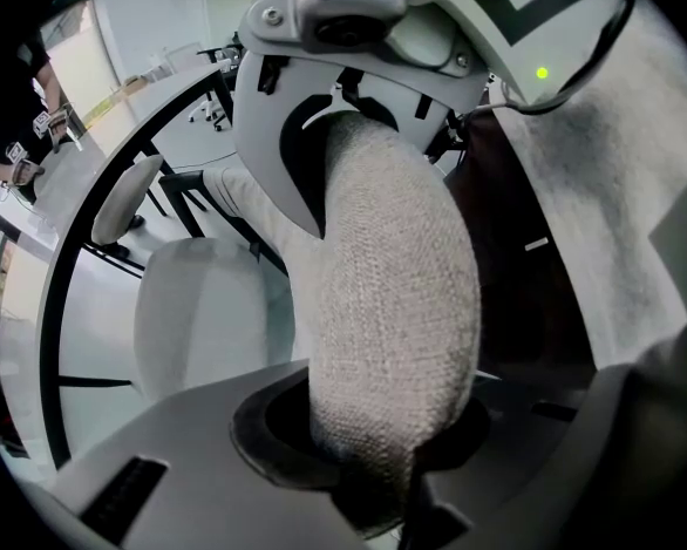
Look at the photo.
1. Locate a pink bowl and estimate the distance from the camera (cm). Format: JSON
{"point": null, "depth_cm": null}
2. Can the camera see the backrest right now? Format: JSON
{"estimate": true}
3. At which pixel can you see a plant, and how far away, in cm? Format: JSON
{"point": null, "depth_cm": null}
